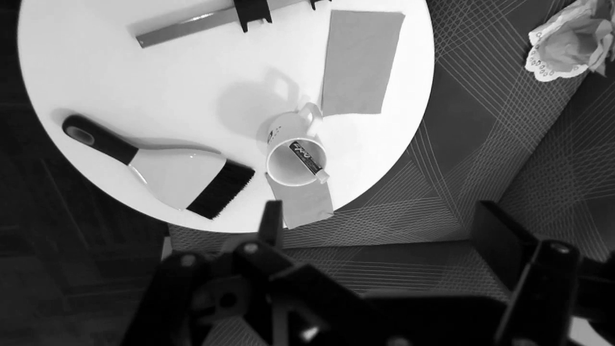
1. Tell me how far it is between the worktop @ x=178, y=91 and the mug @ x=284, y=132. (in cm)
16.8 cm
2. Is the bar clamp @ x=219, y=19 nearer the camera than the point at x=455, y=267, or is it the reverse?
The bar clamp @ x=219, y=19
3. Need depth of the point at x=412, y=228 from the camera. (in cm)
133.5 cm
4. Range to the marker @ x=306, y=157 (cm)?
54.7 cm
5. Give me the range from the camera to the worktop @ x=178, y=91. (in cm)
51.8 cm
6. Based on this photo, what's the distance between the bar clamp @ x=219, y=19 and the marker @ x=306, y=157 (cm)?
22.5 cm
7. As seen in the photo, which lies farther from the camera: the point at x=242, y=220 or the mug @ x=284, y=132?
The point at x=242, y=220
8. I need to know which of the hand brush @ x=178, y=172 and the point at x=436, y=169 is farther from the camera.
The point at x=436, y=169
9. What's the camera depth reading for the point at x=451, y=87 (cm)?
94.7 cm
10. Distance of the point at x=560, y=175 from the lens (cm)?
110.5 cm
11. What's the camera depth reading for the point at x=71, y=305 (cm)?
174.2 cm
